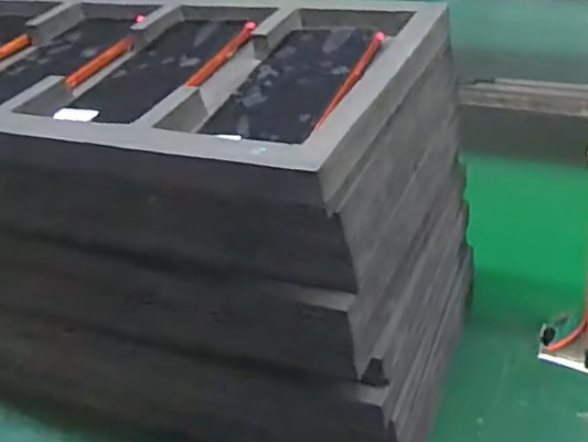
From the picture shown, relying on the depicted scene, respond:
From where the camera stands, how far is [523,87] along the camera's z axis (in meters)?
1.024

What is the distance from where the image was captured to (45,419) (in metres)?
0.688

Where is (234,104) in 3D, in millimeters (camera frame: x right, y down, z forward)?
(-36, -76, 430)

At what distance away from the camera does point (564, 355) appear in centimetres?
58.6

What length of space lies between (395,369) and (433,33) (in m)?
0.231

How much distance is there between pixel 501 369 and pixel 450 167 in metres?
0.205

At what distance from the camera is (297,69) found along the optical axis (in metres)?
0.452

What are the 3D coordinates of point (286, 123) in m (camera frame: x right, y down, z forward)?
(-0.003, -0.059, 0.399)

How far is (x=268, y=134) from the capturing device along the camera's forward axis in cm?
39.6

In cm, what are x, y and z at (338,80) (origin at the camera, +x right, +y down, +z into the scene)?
(3.0, -9.3, 42.9)

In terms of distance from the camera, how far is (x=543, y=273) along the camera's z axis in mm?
682

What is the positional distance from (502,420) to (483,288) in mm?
149

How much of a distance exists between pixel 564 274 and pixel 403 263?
300 mm

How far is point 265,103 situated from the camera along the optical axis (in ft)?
1.387

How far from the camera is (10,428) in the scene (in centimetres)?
70.1

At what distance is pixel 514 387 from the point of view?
1.926 feet
